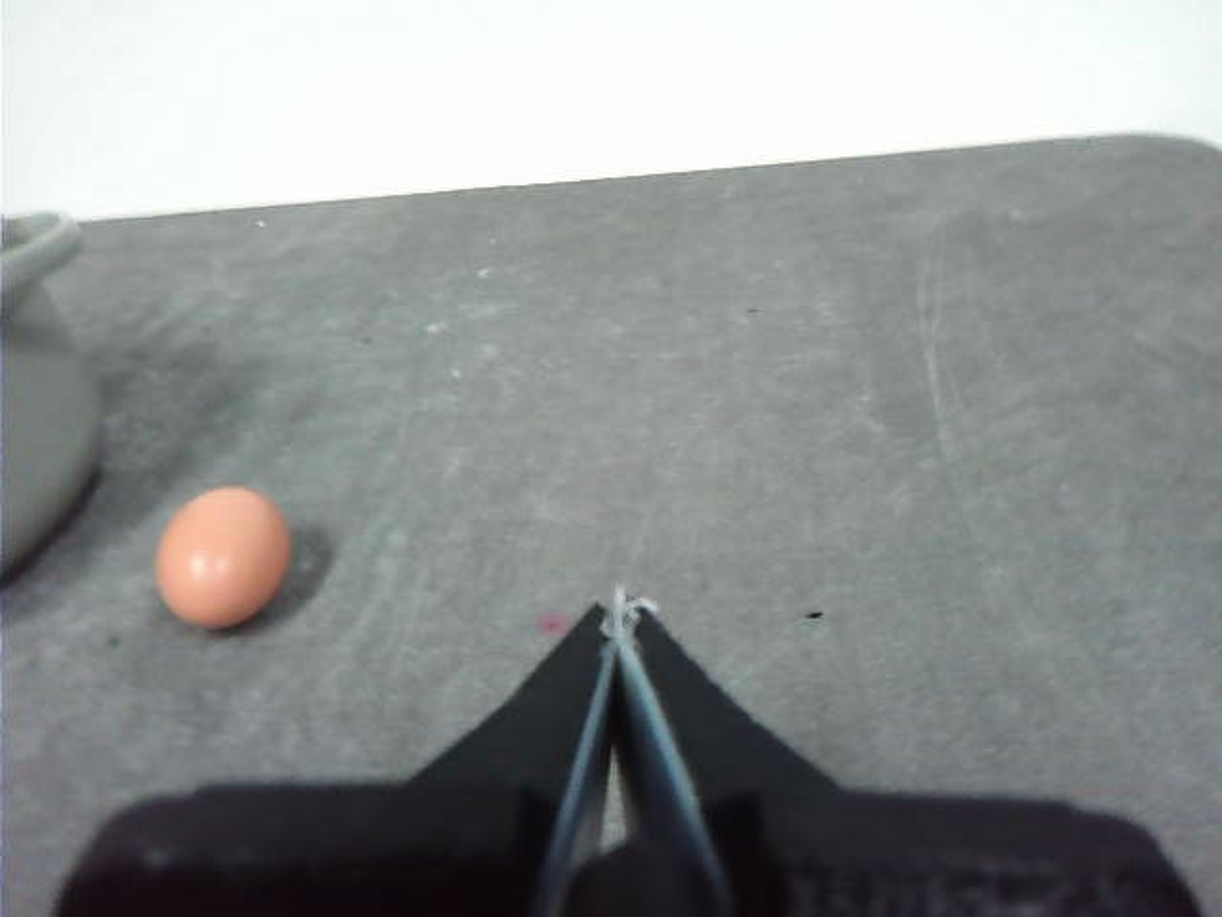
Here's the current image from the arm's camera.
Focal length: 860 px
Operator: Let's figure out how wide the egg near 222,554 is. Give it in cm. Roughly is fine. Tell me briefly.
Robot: To fit around the egg near 222,554, the fingers should spread 4 cm.
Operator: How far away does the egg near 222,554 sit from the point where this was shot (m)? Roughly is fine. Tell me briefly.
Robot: The distance between the lens and the egg near 222,554 is 0.29 m.
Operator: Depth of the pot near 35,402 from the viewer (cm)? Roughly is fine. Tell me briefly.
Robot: In camera coordinates, the pot near 35,402 has a depth of 33 cm.
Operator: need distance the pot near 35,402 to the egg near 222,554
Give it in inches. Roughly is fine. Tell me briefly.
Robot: Taking depth into account, the pot near 35,402 and the egg near 222,554 are 4 in apart.
